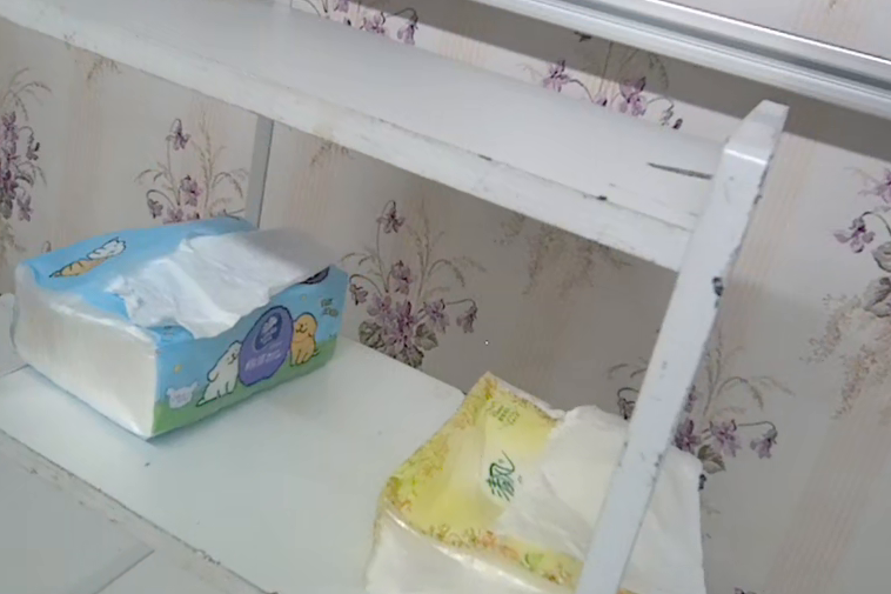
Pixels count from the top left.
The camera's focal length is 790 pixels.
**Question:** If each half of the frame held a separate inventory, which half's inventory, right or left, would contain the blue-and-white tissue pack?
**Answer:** Left.

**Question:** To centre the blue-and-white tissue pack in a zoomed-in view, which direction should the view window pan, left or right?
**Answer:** Left.

